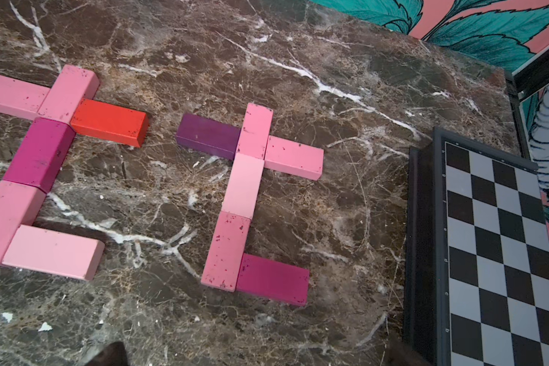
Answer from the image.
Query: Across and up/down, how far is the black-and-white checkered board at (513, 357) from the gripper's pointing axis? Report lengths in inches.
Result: 8.2 inches right, 4.2 inches down
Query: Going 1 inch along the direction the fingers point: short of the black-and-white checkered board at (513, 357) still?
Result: yes
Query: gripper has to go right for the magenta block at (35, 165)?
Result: no
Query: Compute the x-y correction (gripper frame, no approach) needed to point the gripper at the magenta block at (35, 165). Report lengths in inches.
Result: 7.3 inches left, 0.8 inches up
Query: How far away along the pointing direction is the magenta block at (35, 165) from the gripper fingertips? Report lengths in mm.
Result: 144 millimeters
